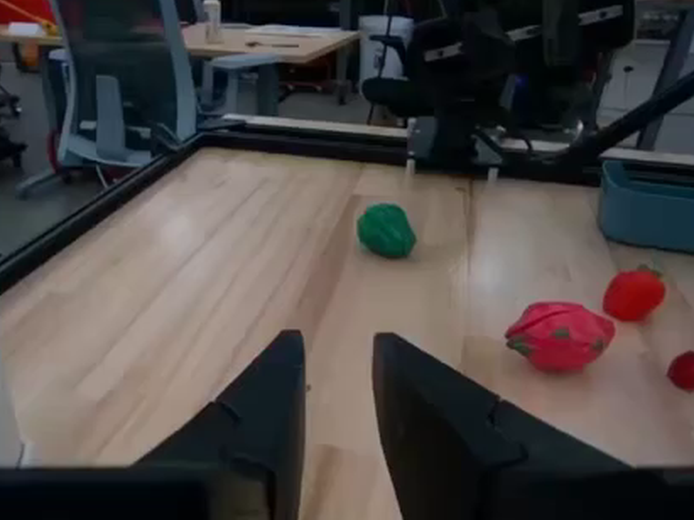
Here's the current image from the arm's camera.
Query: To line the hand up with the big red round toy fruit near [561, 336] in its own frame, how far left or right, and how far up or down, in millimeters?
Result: 173 mm right and 114 mm down.
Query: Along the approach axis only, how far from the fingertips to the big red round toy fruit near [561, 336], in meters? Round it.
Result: 0.23 m.
